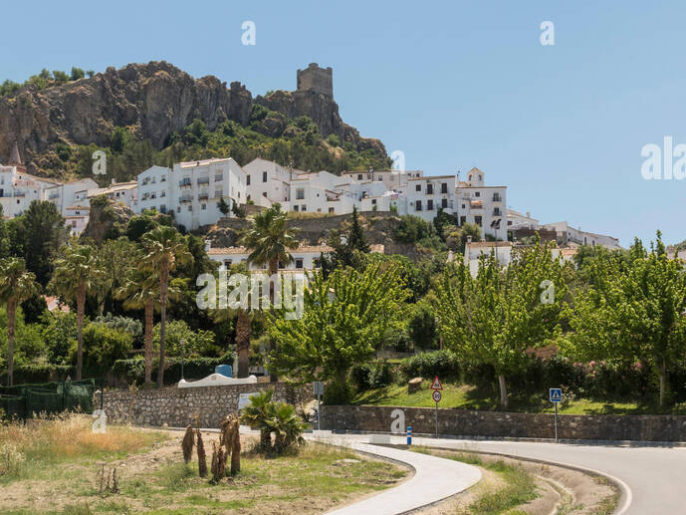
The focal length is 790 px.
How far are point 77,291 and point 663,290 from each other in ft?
131

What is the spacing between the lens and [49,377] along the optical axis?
210 feet

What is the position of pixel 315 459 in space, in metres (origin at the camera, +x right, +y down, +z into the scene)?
(-1.13, 8.24, 31.65)

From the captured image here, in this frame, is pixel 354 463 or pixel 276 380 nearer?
pixel 354 463

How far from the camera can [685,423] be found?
1518 inches

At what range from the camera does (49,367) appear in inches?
2533

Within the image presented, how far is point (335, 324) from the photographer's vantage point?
51.7 m

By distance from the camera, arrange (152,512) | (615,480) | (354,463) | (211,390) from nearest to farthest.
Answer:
1. (152,512)
2. (615,480)
3. (354,463)
4. (211,390)

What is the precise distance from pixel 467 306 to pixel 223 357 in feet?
82.3

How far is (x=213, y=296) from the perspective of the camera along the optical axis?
7292 centimetres

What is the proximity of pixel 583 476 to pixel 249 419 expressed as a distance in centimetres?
1311

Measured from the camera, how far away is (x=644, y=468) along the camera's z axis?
2778cm

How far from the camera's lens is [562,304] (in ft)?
156

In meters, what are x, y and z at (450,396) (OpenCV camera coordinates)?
(6.73, 8.86, 50.44)

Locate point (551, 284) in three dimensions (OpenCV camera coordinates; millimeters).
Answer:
(11790, 1661, 47114)

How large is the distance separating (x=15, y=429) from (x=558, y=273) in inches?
1240

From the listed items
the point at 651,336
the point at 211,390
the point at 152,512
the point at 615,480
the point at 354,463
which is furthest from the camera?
the point at 211,390

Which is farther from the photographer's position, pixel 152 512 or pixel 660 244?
pixel 660 244

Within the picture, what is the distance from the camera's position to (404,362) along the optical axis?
5549cm

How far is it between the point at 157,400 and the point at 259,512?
3286cm

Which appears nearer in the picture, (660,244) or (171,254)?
(660,244)

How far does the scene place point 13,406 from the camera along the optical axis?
4128 centimetres

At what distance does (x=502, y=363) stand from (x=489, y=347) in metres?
1.21
